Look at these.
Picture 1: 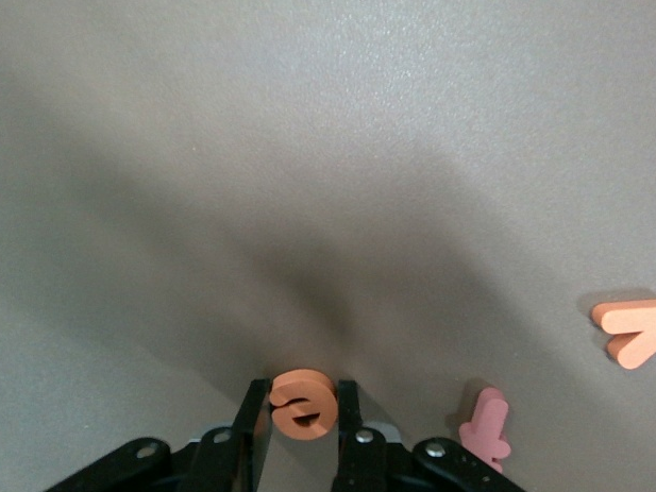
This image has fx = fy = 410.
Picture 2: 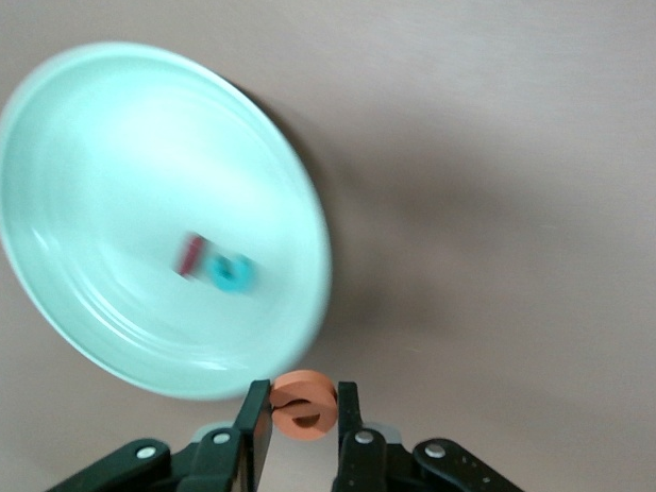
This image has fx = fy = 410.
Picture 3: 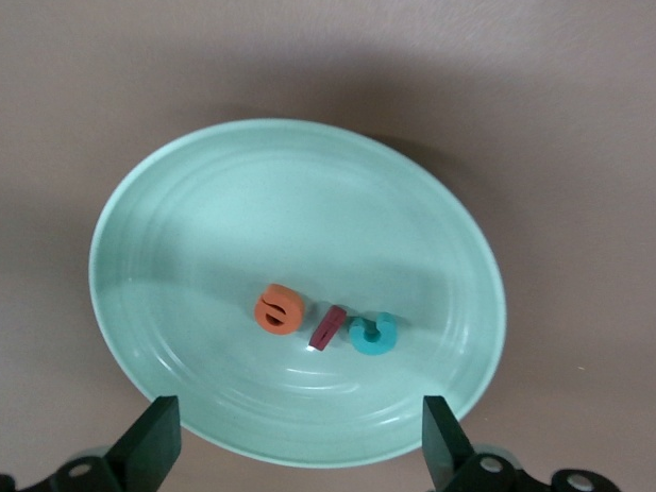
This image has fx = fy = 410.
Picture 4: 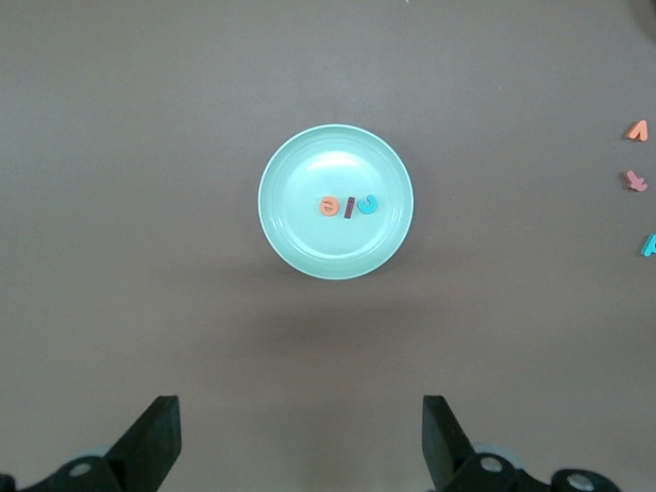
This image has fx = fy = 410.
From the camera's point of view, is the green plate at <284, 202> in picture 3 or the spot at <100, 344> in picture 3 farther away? the spot at <100, 344> in picture 3
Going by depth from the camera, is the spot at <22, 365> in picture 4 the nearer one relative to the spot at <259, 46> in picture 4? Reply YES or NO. NO
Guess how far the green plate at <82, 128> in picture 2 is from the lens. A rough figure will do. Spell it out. two hundred twenty-three millimetres
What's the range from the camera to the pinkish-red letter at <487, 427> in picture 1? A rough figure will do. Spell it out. one hundred forty-seven millimetres
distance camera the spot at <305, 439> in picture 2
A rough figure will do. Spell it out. one hundred sixty-one millimetres
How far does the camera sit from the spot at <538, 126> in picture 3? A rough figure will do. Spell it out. one hundred sixty-seven millimetres
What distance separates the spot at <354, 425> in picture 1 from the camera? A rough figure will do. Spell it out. one hundred twenty-five millimetres
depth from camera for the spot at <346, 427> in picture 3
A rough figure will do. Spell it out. two hundred thirty-five millimetres
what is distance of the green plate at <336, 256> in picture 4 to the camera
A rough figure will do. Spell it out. five hundred fifty-one millimetres
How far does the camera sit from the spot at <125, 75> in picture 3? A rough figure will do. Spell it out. one hundred seventy-five millimetres
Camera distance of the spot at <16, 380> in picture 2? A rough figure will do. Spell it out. three hundred twenty-two millimetres
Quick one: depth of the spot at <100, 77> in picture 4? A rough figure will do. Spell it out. five hundred twenty-four millimetres
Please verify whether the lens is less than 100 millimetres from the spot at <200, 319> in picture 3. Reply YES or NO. NO
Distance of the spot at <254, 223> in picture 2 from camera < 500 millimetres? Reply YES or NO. YES
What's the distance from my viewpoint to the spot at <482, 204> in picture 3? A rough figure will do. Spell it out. one hundred eighty-four millimetres
